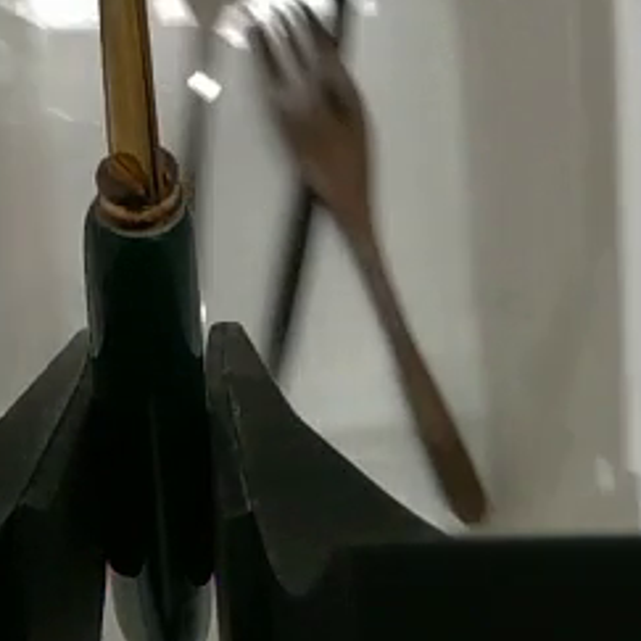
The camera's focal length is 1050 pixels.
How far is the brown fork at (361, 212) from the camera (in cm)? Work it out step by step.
True size ~ 15.7 cm
Edge pixels: (278, 17), (487, 507)
Size in pixels = sqrt((487 - 278)**2 + (507 - 17)**2) = 533 px
Distance from the camera = focal length * true size / size in pixels = 1050 * 15.7 / 533 = 30.9 cm
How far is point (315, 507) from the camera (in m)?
0.081
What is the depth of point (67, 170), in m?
0.294
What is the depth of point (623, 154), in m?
0.215
